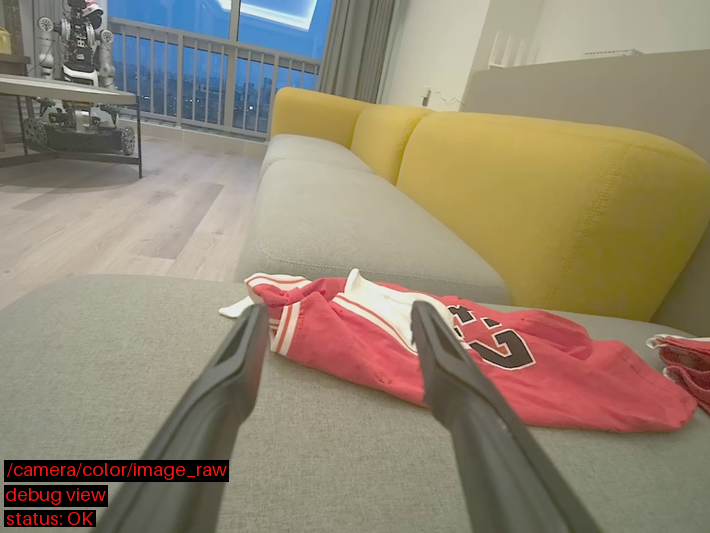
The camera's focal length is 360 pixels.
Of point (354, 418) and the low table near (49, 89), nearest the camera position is point (354, 418).
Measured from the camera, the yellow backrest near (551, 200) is 0.72m away.
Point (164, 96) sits 2.97m from the camera.
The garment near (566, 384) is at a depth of 0.38m.
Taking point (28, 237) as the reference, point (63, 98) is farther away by 0.26m.
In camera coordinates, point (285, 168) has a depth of 1.31m.
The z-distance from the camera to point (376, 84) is 3.06m.
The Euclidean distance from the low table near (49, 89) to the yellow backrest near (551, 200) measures 1.85m.
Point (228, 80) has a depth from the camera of 2.99m.
